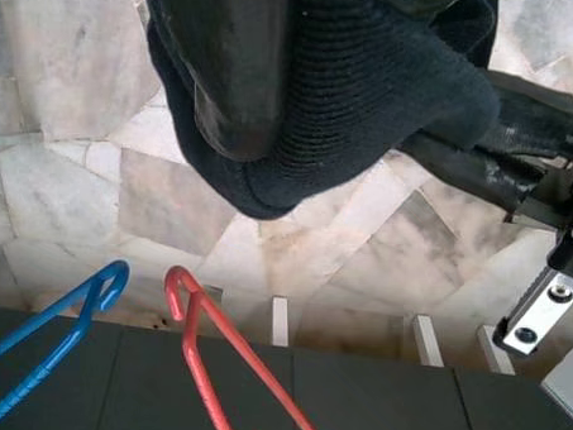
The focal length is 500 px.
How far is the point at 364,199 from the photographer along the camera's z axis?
3.744 ft

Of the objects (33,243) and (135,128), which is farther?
(33,243)

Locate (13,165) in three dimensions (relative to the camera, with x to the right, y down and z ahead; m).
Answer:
(-0.590, -0.107, 1.038)

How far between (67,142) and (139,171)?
15.9 centimetres

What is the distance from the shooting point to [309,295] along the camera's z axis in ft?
4.467

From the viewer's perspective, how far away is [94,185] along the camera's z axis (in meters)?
1.086

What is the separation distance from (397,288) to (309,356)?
34.0 centimetres

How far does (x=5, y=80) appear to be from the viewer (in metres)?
0.906

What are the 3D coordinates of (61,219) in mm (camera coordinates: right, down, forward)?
(-530, 11, 1149)

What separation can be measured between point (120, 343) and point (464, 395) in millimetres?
759

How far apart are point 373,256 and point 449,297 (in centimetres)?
27.3

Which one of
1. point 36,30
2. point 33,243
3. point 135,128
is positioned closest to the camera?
point 36,30

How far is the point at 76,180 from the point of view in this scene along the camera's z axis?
1073 millimetres

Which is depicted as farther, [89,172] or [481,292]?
[481,292]

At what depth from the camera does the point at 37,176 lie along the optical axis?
1060 mm

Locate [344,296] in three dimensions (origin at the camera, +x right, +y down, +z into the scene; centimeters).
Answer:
(15.1, 21.6, 137.0)

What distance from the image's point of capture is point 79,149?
1019 millimetres

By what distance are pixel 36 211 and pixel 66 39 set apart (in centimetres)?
45.1

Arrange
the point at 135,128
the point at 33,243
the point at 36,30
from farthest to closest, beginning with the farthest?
1. the point at 33,243
2. the point at 135,128
3. the point at 36,30

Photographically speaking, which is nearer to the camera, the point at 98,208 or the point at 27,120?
the point at 27,120

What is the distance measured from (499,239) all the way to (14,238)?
3.833 feet

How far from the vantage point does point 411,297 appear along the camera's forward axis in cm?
138.2

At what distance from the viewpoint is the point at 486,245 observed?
4.125 ft
